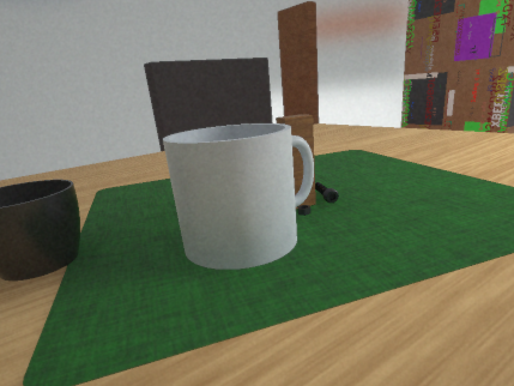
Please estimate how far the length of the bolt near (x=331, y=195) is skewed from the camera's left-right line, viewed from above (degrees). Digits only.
80
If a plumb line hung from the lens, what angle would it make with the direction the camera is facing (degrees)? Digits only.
73
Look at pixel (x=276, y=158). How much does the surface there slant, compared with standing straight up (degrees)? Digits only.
0
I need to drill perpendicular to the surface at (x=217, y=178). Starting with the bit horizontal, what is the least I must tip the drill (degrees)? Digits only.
0
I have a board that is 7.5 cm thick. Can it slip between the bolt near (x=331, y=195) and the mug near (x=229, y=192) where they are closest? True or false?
False
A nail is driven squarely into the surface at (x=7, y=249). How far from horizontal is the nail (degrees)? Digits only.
12
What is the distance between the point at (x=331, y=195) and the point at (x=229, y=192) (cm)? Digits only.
17.3
